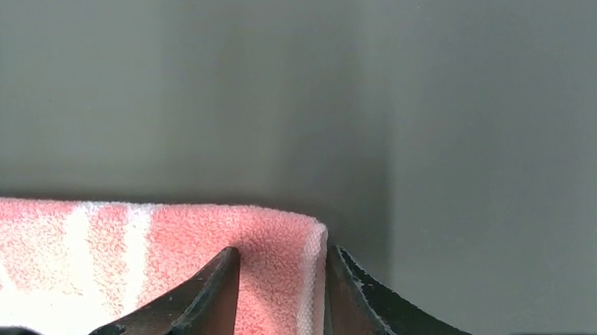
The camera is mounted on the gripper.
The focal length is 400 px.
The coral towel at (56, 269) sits 0.092 metres from the gripper's fingertips.
